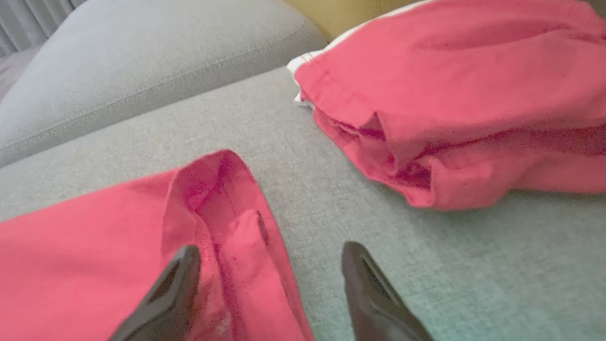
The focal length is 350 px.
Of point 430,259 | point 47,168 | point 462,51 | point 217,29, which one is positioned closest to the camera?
point 430,259

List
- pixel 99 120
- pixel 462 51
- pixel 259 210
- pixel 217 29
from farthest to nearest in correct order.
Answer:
pixel 217 29 > pixel 99 120 > pixel 462 51 > pixel 259 210

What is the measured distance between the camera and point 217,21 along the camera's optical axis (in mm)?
551

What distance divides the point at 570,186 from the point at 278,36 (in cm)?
44.6

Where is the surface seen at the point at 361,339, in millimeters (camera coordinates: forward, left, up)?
(84, -15, -42)

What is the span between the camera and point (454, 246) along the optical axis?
0.131 meters

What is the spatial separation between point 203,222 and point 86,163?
14.5 centimetres

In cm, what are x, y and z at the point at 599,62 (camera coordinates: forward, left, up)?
(15.8, -12.0, 4.3)

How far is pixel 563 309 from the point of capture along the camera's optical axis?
10.8 centimetres

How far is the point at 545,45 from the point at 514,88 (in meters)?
0.045

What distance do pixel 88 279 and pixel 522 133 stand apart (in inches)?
6.78

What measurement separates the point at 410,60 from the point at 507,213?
0.273 feet

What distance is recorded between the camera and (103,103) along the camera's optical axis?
0.464 metres

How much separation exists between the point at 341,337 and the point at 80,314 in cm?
9.3

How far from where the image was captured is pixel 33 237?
14.0 cm

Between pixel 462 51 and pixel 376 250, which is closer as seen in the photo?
pixel 376 250

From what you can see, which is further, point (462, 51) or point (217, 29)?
point (217, 29)

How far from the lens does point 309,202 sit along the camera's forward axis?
0.530 feet

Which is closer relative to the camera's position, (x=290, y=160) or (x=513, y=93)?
(x=513, y=93)

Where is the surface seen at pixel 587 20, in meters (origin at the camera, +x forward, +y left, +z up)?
(0.205, -0.148, 0.077)

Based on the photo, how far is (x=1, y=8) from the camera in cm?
278.8

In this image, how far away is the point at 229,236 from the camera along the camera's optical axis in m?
0.138

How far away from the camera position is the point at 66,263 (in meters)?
0.130
